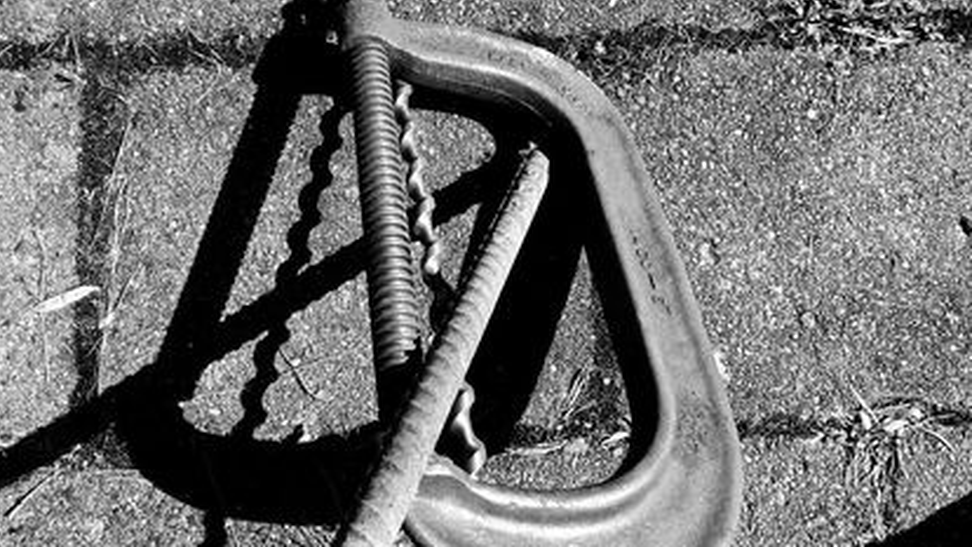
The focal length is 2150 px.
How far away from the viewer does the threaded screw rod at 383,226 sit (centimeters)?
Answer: 84.4 centimeters.
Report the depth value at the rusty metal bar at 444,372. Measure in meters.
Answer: 0.781 meters.
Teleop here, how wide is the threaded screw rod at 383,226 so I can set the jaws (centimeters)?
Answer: 1.7 centimeters.
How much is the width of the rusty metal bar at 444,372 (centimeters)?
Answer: 1.5 centimeters.
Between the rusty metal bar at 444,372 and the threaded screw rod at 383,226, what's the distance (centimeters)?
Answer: 8.5 centimeters.
